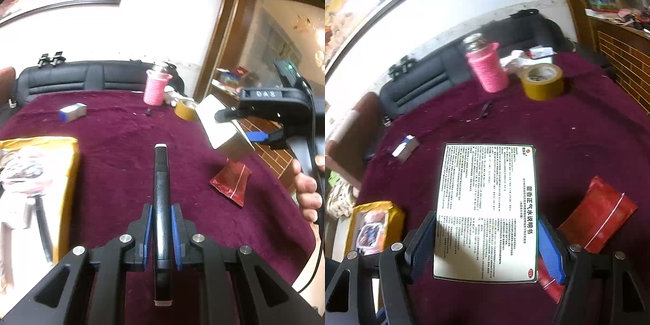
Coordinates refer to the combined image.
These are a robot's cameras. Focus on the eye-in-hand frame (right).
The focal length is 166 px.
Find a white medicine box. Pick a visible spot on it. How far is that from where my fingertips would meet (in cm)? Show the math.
Where the fingertips would meet: pixel (485, 216), depth ≈ 12.9 cm
White medicine box: pixel (487, 210), depth ≈ 11.1 cm
Forward = object depth − fingertip depth = 11.1 − 12.9 = -1.8 cm
Right of the fingertips ≈ 0.1 cm
Down from the fingertips ≈ -0.9 cm
Straight-line distance = √(forward² + right² + down²) = √((-1.8)² + 0.1² + (-0.9)²) = 2.0 cm
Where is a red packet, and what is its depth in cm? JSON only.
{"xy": [601, 219], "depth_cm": 16.6}
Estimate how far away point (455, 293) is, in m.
0.206
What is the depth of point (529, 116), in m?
0.350
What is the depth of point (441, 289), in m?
0.217
